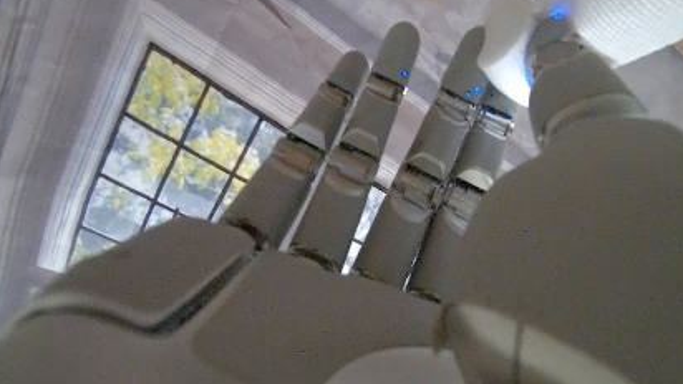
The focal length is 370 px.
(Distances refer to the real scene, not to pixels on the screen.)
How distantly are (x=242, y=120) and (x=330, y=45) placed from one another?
0.364 ft

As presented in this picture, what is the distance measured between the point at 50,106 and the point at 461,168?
16.36 inches

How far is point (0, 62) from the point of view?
0.374 metres

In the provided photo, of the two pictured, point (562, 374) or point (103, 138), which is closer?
point (562, 374)

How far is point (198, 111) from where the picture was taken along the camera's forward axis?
383 mm

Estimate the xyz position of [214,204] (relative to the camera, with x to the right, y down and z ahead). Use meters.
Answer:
(-0.133, 0.012, 0.420)

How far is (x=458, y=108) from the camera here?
0.401ft

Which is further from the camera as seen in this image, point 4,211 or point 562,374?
point 4,211

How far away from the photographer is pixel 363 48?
0.362 m

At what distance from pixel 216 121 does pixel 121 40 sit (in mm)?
99

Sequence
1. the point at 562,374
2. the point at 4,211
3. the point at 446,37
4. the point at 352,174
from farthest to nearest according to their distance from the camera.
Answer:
the point at 4,211 > the point at 446,37 > the point at 352,174 > the point at 562,374

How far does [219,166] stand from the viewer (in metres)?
0.403

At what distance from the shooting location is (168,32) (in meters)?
0.359

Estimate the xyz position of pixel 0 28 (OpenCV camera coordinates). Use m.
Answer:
(-0.290, -0.131, 0.364)

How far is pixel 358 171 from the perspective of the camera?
0.366ft

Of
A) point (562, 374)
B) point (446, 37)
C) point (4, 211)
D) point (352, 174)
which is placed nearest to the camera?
point (562, 374)

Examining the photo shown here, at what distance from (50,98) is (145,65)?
0.094 meters

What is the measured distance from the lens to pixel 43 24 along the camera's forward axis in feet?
1.184

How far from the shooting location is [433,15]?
0.356m

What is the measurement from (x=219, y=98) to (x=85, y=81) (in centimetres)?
11.8

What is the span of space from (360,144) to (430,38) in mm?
290

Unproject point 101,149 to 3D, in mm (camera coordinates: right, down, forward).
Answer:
(-232, -38, 400)

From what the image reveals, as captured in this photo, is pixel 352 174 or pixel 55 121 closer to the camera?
pixel 352 174
